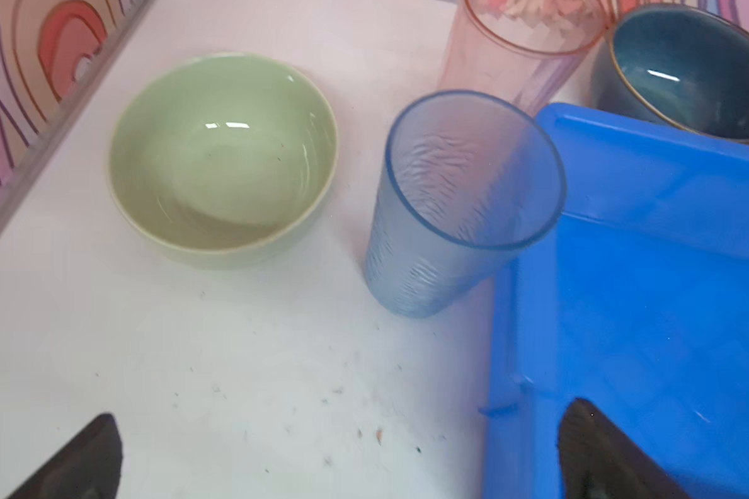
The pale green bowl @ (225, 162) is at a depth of 14 inches.
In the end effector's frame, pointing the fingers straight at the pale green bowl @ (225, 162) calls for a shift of 3 inches to the left and 2 inches down.
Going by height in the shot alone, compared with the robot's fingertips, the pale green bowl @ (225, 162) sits higher.
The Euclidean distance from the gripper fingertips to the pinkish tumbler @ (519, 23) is 12 inches.
